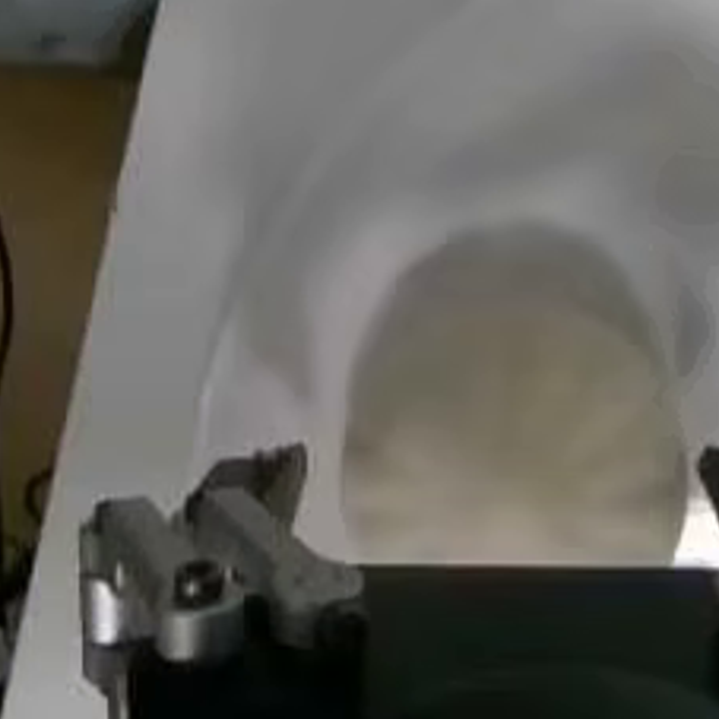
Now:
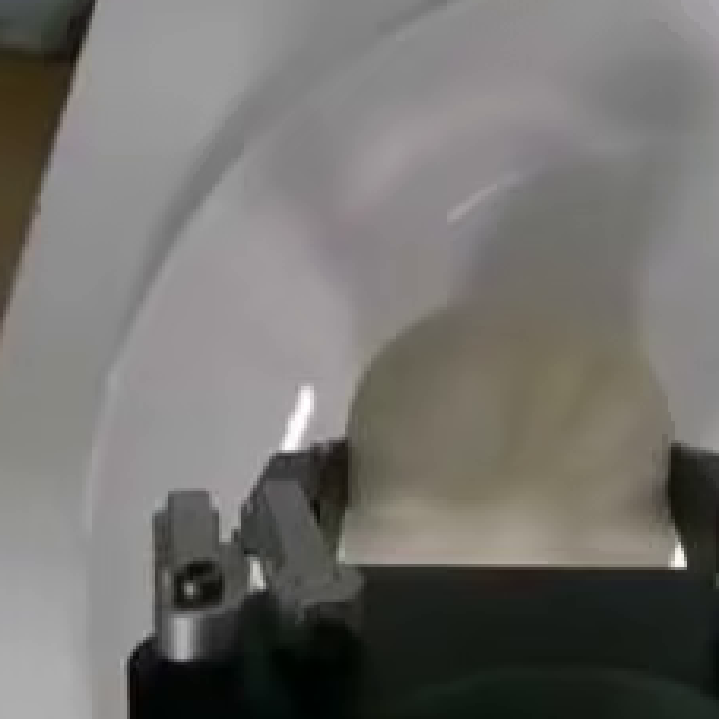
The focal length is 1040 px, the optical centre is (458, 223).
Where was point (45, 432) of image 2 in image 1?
[136, 454]
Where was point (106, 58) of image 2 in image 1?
[176, 47]
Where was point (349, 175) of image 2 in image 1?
[451, 155]
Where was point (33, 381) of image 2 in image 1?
[120, 400]
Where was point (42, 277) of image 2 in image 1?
[123, 287]
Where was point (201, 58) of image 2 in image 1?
[278, 40]
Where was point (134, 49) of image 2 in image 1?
[206, 35]
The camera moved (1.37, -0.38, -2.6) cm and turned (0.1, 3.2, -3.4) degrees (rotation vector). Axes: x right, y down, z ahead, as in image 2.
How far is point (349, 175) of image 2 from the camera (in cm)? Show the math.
Same point in image 1: (451, 155)
Lens distortion: small
Corrected for the turn = (451, 155) rotated by (-0.1, -3.2, 3.4) degrees = (397, 155)
Parallax in x = 397 - 349 = 48 px
Pixels from centre = 397 - 458 = -61 px
Depth = (focal length · move right - pixels from centre · move ahead) / parallax = (1040 · 1.37 - (-61) · (-2.6)) / 48 = (1424.8 - 158.6) / 48 = 1266.2 / 48 = 26.4 cm
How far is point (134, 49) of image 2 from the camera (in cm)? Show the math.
Same point in image 1: (206, 35)
Lens distortion: small
Corrected for the turn = (206, 35) rotated by (-0.1, -3.2, 3.4) degrees = (156, 18)
Parallax in y = 18 - 49 = -31 px
Pixels from centre = 18 - 223 = -205 px
Depth = (focal length · move down - pixels from centre · move ahead) / parallax = (1040 · (-0.38) - (-205) · (-2.6)) / (-31) = (-395.2 - 533) / (-31) = -928.2 / (-31) = 29.9 cm
